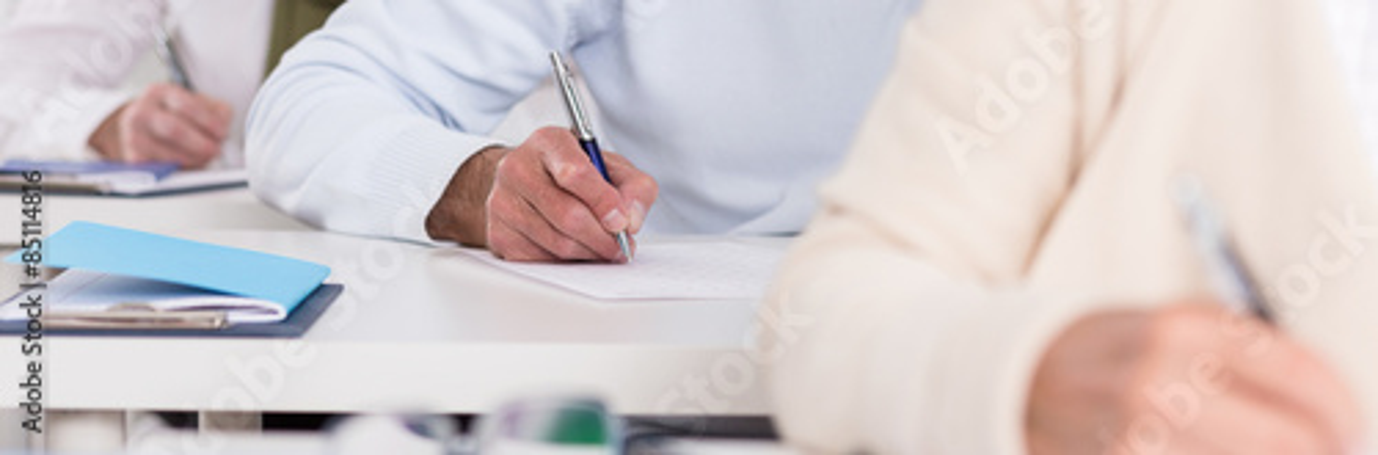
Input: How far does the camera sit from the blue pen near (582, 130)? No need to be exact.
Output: 1.5 meters.
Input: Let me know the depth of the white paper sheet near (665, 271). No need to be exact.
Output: 1.4 meters.
